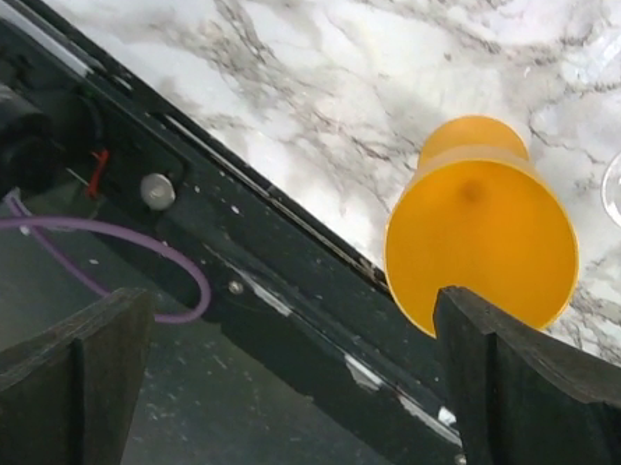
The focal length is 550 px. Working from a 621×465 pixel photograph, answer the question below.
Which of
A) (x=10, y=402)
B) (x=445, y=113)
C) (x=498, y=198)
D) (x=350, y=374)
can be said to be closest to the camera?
(x=10, y=402)

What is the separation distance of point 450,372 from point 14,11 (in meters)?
0.449

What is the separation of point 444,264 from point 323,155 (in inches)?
7.26

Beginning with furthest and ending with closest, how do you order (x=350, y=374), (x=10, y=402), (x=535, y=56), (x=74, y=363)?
(x=350, y=374), (x=535, y=56), (x=74, y=363), (x=10, y=402)

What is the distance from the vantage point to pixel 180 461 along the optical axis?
547mm

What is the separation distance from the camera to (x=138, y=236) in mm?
455

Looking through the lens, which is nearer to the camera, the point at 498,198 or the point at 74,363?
the point at 74,363

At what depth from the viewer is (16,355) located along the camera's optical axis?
9.6 centimetres

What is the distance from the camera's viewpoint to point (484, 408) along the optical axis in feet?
0.356

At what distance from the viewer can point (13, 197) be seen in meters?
0.486

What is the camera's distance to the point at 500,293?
241mm

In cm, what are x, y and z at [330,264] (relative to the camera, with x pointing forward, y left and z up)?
(43.4, -1.6, -2.5)

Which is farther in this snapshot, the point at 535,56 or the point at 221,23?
the point at 221,23

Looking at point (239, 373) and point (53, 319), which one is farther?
point (53, 319)

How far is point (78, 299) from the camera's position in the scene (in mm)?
510

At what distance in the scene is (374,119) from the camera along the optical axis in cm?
38.6

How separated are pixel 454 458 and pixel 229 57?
373 millimetres

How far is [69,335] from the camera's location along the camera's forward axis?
4.16 inches

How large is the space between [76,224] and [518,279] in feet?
1.222

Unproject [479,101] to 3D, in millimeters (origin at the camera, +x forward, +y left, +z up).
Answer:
(365, -113, 88)

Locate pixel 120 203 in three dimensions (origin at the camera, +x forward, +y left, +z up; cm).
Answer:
(45.9, 15.9, 2.5)

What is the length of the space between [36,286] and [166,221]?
0.164m
